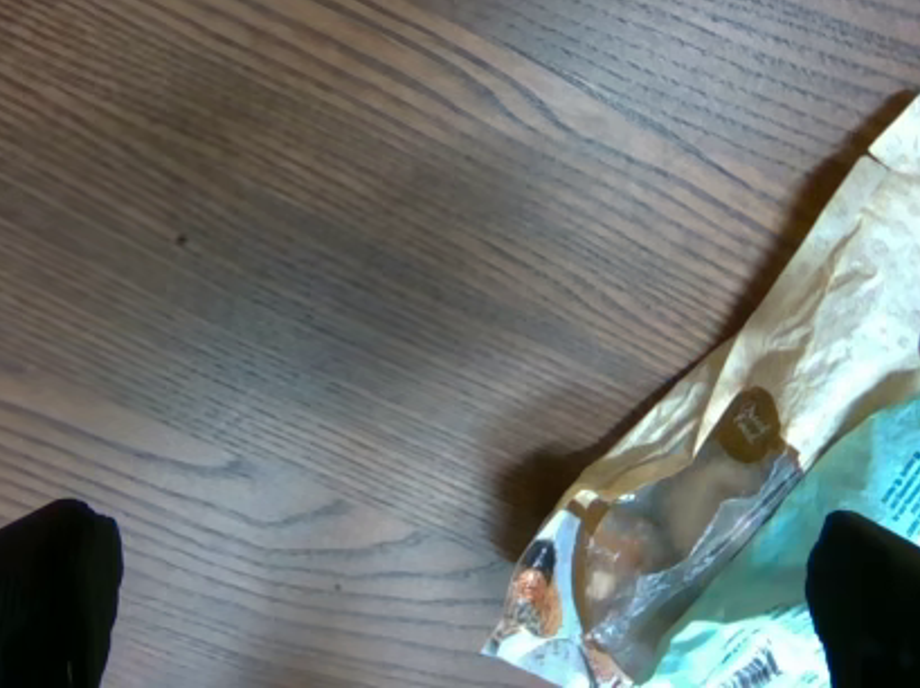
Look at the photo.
For the fingertips to be even with the teal pack located at <912, 473>, the arm must advance 8.5 cm.
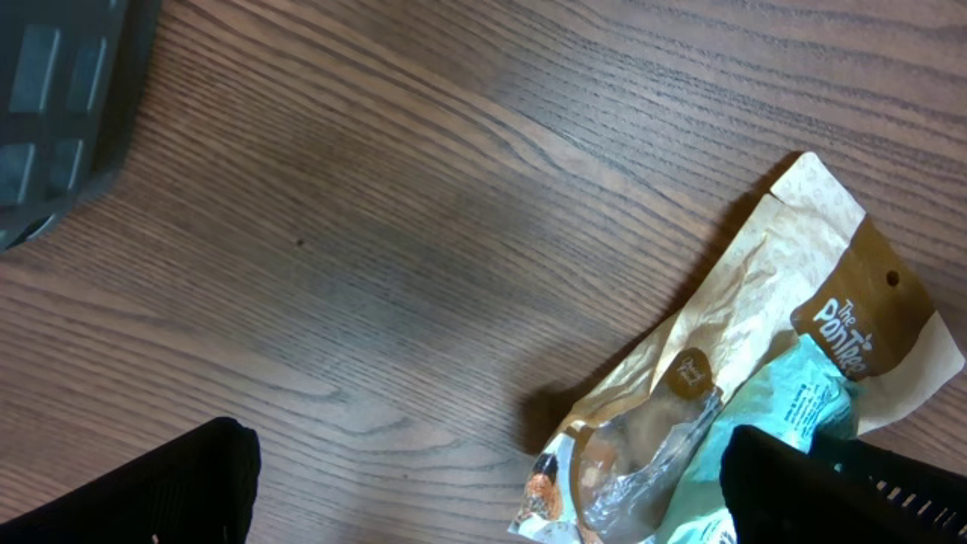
For the fingertips to be even with the packet located at <810, 277>, the arm must advance 12.5 cm.
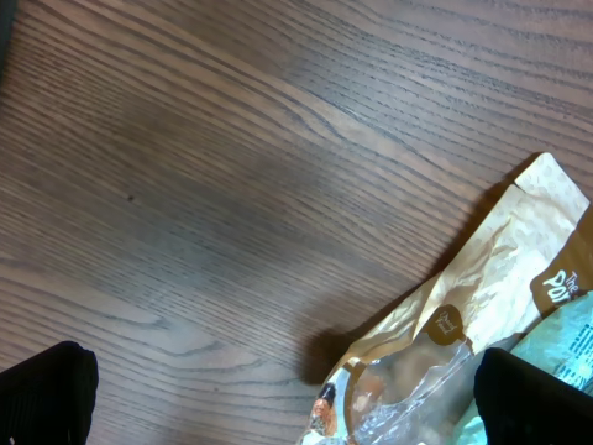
For the fingertips to be even with the packet located at <540, 255>, the arm must advance 12.0 cm.
